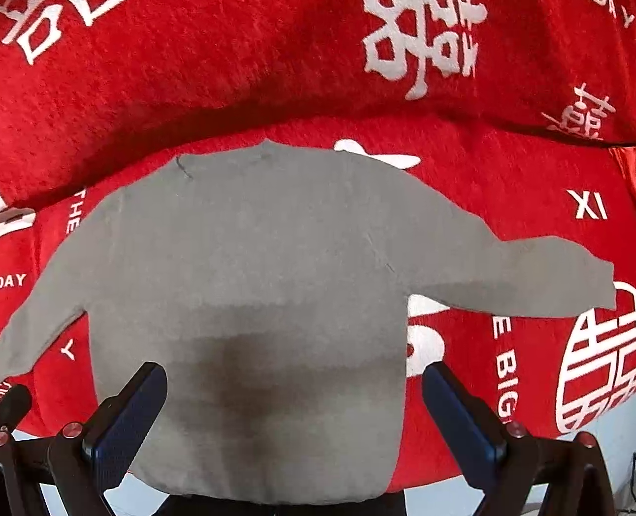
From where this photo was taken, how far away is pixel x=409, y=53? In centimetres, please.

Roughly 27.4cm.

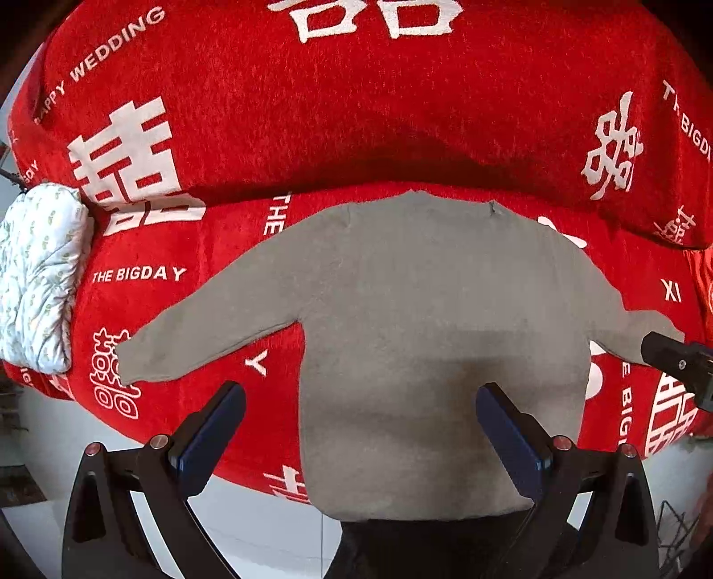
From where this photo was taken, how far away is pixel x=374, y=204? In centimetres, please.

Roughly 39.7cm.

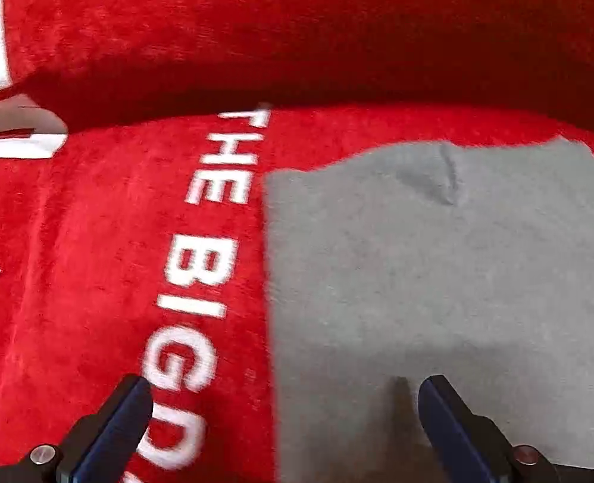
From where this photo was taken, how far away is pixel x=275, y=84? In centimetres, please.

Roughly 21.7cm.

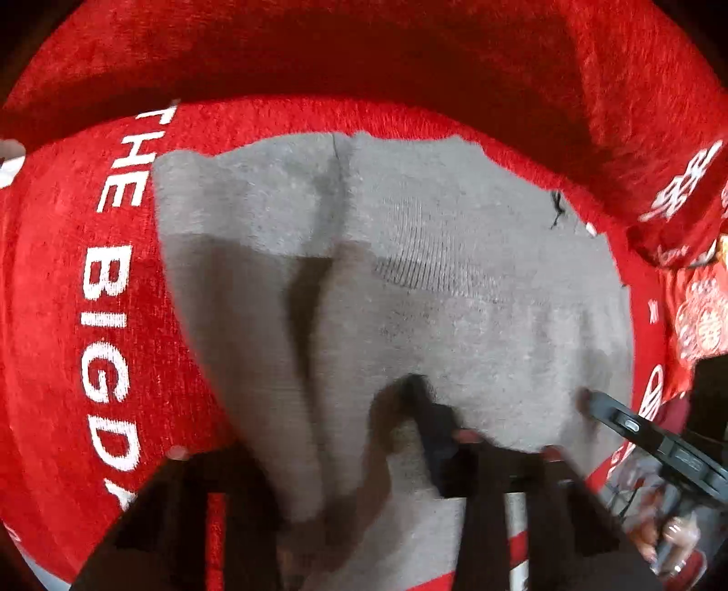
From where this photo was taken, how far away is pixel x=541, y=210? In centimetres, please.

Roughly 20.1cm.

